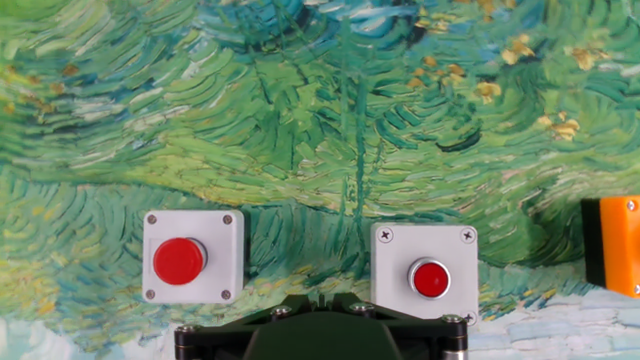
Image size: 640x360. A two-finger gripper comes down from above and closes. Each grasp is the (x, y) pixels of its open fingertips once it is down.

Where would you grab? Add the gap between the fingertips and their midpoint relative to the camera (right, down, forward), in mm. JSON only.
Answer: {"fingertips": [[183, 199], [197, 309]], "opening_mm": 90, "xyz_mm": [-108, 55, 368]}

